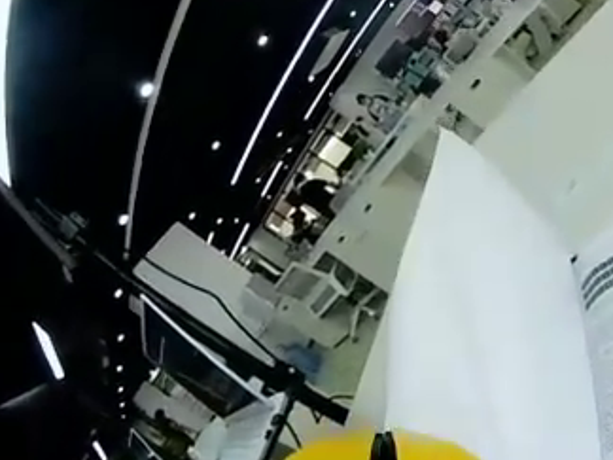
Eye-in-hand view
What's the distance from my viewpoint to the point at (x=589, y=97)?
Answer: 501 mm
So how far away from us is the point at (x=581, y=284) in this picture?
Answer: 288 mm
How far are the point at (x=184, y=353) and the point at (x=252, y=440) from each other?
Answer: 171 mm
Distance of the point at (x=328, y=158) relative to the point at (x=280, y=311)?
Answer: 3081 mm
